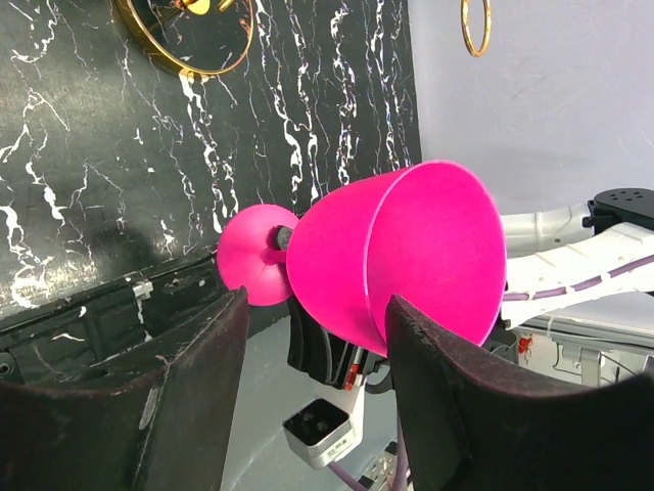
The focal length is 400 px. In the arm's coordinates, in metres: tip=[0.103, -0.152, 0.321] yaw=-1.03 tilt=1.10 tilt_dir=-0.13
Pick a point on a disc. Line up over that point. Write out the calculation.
Disc: pixel (248, 258)
Going straight down, the gripper lands at: (45, 246)
Error right in the image ≈ 0.073 m
Error up in the image ≈ -0.002 m
Image right, in the arm's axes = (cos(yaw), sin(yaw)) = (cos(-1.03), sin(-1.03)) = (0.515, -0.857)
Image up, in the arm's axes = (-sin(yaw), cos(yaw)) = (0.857, 0.515)
Move = error right × image right + error up × image up = 0.073 × (0.515, -0.857) + (-0.002) × (0.857, 0.515) = (0.036, -0.064) m
New position = tip + move = (0.103, -0.152) + (0.036, -0.064) = (0.139, -0.216) m
Distance to move = √(0.036² + (-0.064)²) = 0.073 m
Lined up already (within 0.02 m)? 0.073 ≥ 0.02, so no
